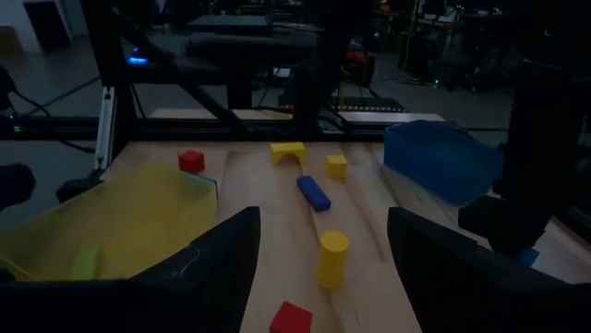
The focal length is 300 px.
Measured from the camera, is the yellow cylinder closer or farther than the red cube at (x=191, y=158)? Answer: closer
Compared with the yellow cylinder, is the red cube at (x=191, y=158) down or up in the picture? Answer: up
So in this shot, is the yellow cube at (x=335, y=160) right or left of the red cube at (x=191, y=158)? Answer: right
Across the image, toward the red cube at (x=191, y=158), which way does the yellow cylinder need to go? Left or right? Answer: left
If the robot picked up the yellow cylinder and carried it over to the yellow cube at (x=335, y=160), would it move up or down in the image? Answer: up
